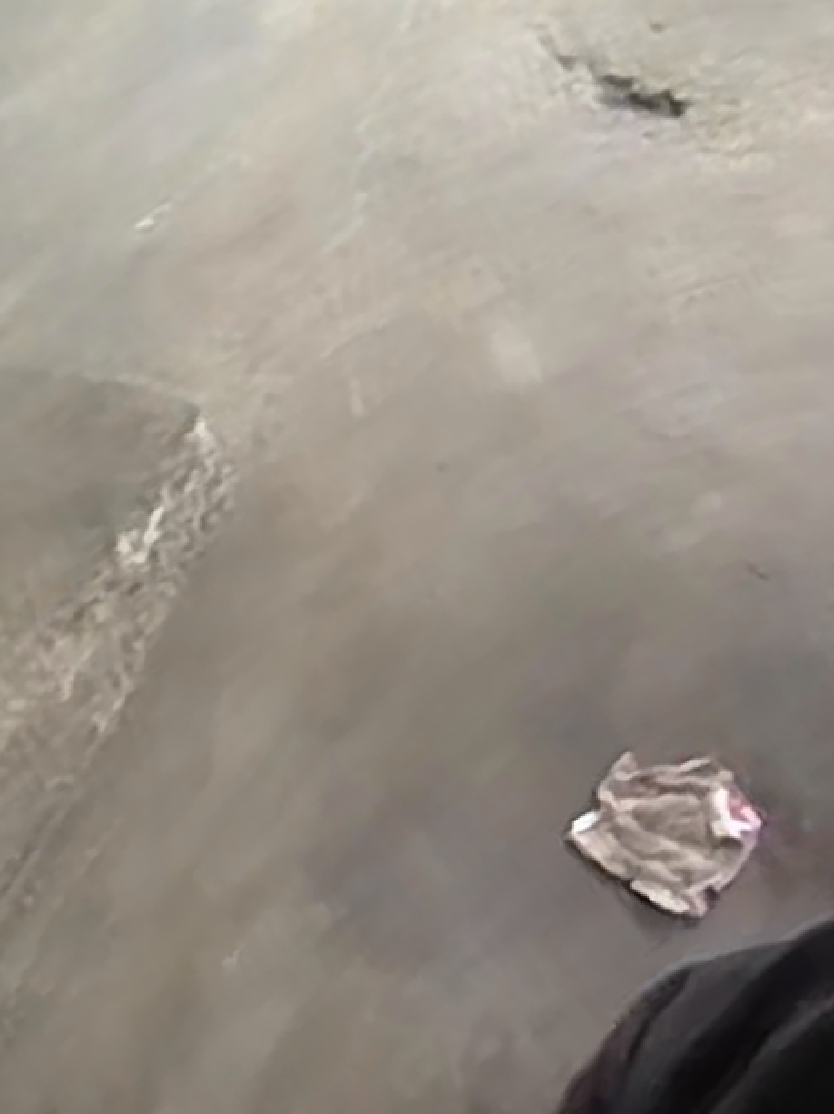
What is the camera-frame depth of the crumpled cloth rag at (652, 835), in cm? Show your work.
Edge pixels: (602, 778), (738, 874)
Physical span parallel to the image plane ≈ 17.2 cm
Span in pixels = √((738 - 602)² + (874 - 778)²) = 166 px
Focal length ≈ 1460 px
Depth = focal length · physical span / span in pixels = 1460 · 17.2 / 166 = 151.3 cm
